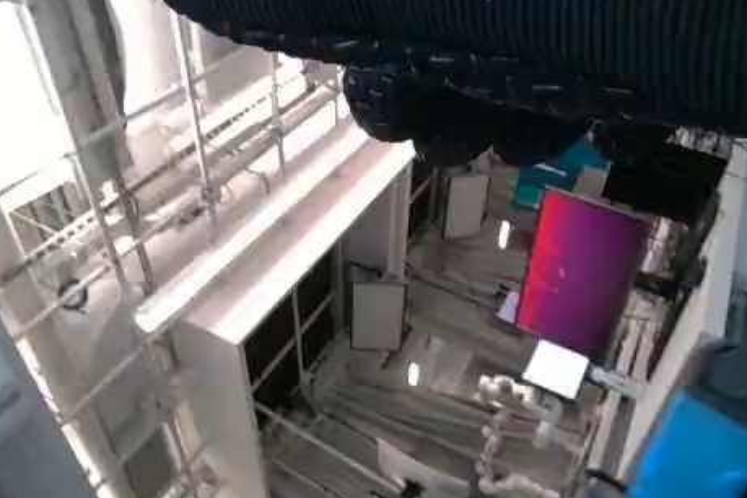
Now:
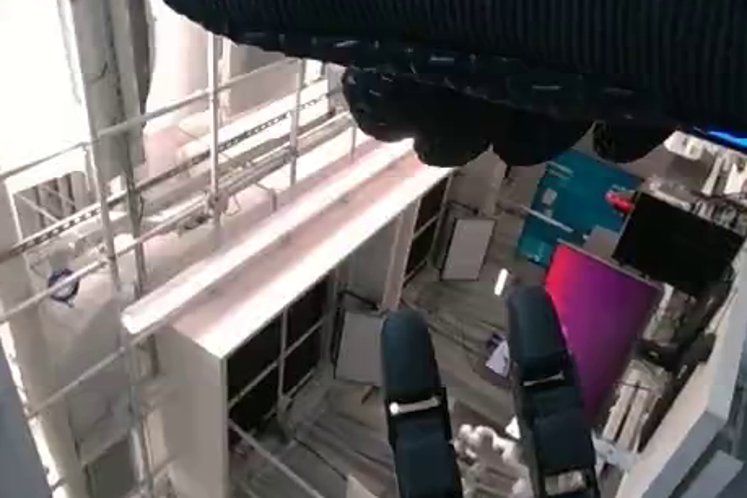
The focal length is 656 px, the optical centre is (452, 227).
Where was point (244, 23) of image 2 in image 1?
on the gripper
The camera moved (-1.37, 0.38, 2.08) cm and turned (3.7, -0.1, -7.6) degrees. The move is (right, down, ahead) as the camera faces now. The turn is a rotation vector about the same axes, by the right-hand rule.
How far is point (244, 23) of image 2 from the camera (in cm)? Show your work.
Match in image 1: it moves with the camera, so can't triangulate
Depth ≈ 7.5 cm
